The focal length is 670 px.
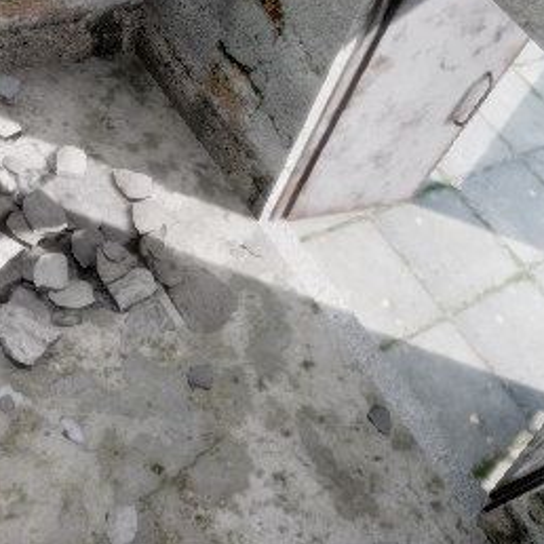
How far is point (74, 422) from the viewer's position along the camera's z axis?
11.6 ft

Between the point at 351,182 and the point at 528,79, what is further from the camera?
the point at 528,79

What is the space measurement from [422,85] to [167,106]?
1.96 metres

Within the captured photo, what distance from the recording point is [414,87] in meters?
4.17

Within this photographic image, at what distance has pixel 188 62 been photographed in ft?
15.9

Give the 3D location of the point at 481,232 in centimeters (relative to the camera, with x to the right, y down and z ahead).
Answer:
(174, -31, 564)

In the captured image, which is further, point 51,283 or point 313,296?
point 313,296

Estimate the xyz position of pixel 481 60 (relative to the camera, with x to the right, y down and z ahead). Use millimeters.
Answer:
(1281, -1283, 4229)

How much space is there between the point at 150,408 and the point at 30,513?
828mm

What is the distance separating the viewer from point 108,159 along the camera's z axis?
4671 millimetres

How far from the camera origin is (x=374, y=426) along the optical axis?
4.12m

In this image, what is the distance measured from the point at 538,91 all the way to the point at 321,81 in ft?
14.1

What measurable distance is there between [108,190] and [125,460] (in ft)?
6.07

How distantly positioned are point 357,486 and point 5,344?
2124 mm

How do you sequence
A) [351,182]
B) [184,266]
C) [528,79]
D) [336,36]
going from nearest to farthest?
[336,36], [184,266], [351,182], [528,79]

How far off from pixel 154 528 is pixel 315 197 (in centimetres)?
247

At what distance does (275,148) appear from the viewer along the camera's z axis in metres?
4.37

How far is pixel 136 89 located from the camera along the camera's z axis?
203 inches

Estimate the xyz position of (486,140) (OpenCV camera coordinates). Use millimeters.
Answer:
(1997, -1213, 6417)

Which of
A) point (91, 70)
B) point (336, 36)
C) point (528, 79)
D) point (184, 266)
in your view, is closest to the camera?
point (336, 36)

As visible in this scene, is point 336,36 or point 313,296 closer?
point 336,36

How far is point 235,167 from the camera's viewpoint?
15.7 feet

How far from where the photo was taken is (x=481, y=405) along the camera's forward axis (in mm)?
4609
